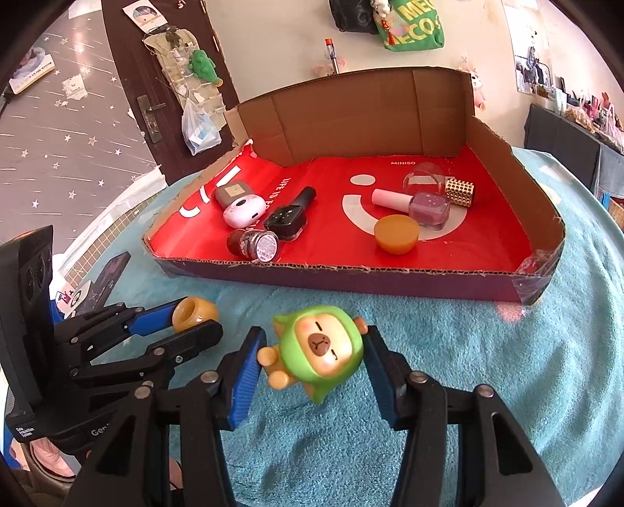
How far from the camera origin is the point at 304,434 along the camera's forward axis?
0.376ft

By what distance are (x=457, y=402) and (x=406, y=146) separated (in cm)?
34.0

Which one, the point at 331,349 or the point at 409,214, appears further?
the point at 409,214

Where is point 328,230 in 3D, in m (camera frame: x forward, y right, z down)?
(0.228, 0.015, -0.039)

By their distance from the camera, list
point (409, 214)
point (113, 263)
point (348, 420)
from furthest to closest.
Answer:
point (113, 263)
point (409, 214)
point (348, 420)

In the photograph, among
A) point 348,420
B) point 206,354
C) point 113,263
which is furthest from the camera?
point 113,263

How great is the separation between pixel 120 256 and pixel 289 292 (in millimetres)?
377

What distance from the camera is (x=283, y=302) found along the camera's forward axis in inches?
7.35

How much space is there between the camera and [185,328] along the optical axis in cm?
14.5

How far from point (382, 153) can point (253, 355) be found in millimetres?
337

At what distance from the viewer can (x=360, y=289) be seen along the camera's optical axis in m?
0.163

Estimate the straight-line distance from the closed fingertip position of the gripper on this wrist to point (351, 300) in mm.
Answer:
52

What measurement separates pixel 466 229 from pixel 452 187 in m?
0.049

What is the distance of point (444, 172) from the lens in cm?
26.1

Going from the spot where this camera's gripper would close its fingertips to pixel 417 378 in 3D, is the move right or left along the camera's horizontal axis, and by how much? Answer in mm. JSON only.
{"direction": "right", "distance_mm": 37}

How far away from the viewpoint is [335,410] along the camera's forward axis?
0.395 ft

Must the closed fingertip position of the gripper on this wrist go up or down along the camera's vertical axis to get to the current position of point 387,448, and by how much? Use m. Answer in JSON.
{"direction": "down", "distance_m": 0.058}

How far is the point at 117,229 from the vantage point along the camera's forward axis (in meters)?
0.677

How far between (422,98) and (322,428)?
14.65 inches

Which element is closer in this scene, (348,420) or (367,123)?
(348,420)

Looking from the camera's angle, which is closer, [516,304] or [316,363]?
[316,363]

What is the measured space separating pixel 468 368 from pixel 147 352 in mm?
190

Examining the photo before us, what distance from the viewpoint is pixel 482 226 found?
17.6cm

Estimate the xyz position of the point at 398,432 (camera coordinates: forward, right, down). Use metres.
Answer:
(0.101, 0.046, 0.087)

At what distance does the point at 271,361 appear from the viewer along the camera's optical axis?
0.097 m

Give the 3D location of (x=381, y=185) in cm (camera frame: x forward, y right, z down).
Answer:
(26.9, 8.3, -10.4)

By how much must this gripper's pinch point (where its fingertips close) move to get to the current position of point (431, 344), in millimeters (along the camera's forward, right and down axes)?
(2, 73, 9)
